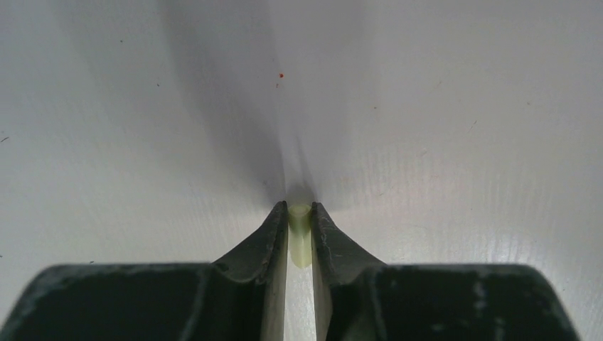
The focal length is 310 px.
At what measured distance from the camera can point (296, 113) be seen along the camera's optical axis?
0.131 meters

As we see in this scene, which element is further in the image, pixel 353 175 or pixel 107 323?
pixel 353 175

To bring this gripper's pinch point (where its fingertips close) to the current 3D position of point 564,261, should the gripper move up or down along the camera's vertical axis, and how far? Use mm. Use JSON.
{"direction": "down", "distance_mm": 31}

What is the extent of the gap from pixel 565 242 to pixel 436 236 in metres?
0.069

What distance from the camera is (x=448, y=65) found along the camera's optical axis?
4.83 inches

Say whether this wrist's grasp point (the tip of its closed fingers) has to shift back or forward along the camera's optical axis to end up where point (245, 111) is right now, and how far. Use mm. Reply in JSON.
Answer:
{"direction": "back", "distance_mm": 19}

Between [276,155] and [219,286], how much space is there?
102 millimetres

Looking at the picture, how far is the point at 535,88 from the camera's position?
0.415 ft

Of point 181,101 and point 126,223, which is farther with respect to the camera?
point 126,223

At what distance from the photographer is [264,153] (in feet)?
0.453

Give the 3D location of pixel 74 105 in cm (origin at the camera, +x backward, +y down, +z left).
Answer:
(-12.9, -2.8, 9.7)

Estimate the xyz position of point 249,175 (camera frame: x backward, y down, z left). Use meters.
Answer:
(-0.142, 0.002, 0.025)

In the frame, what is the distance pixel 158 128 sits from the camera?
5.23 inches

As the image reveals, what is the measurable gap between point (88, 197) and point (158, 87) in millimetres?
68

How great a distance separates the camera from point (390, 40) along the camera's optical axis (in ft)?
0.390

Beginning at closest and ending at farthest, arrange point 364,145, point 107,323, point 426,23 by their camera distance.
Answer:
point 107,323 → point 426,23 → point 364,145

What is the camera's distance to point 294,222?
0.148 meters

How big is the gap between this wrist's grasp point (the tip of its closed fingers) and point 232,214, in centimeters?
3.4

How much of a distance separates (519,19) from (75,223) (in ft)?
0.717

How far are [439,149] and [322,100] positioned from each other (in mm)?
58

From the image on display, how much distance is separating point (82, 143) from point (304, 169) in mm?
101

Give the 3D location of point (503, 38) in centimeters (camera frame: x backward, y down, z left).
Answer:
(-11.9, -5.2, -7.9)

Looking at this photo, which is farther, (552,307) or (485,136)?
(485,136)

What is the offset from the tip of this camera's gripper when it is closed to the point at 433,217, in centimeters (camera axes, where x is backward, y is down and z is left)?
(-0.3, 0.5, -6.7)

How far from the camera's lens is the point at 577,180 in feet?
0.472

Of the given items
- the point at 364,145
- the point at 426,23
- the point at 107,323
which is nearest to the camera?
the point at 107,323

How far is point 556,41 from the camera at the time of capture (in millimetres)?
119
